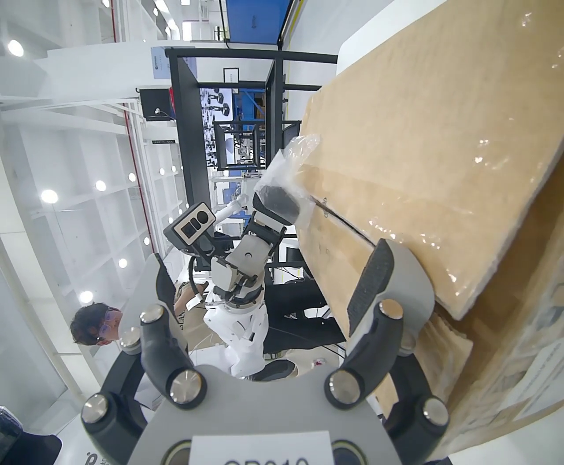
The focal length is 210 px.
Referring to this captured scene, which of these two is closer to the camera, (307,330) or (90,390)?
(307,330)

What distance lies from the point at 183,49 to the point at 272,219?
695mm

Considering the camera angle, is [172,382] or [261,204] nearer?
[172,382]

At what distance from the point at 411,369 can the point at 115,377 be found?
104mm

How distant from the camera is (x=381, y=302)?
0.237ft

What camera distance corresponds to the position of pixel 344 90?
15.7 centimetres

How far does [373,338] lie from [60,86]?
4.971 meters

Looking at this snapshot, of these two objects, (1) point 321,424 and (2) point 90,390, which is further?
(2) point 90,390

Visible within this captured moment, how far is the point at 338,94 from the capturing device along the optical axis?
16.9cm

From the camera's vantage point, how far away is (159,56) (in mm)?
2965

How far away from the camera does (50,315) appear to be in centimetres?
278.0

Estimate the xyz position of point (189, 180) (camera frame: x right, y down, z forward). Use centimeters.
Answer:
(-31.2, -17.3, 75.9)

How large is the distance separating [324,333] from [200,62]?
3717 millimetres

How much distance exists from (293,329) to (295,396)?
92.5cm

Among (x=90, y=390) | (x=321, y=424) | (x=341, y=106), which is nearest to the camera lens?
(x=321, y=424)

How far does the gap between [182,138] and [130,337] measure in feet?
2.575

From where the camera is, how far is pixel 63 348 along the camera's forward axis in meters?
2.867

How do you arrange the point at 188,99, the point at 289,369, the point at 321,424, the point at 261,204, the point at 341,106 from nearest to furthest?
the point at 321,424 → the point at 341,106 → the point at 261,204 → the point at 188,99 → the point at 289,369

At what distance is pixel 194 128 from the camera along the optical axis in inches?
33.19

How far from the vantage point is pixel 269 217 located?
0.863ft

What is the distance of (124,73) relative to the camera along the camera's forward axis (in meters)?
3.022

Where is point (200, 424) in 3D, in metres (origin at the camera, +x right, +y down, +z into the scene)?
(-0.020, 0.052, 0.055)

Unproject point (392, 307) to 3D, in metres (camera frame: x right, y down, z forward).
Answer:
(0.038, 0.026, 0.070)
